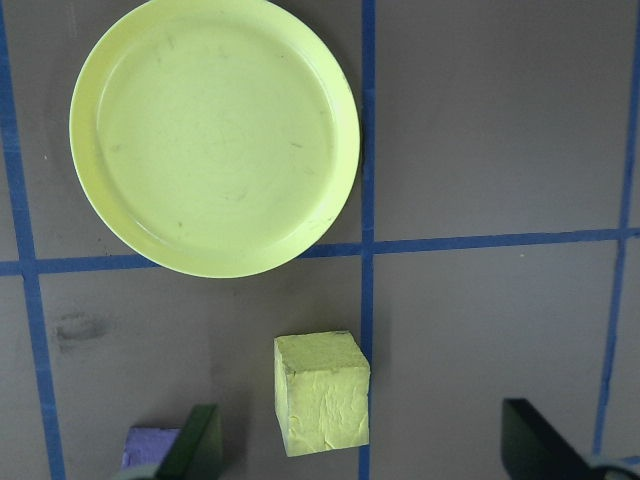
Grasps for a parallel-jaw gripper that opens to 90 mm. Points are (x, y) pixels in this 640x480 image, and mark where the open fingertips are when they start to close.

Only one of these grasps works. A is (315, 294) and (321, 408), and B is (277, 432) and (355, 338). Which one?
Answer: B

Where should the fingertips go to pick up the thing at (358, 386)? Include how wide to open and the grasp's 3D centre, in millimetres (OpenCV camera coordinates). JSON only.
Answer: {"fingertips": [[262, 395], [372, 380]], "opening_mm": 83, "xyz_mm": [-4, 109, 340]}

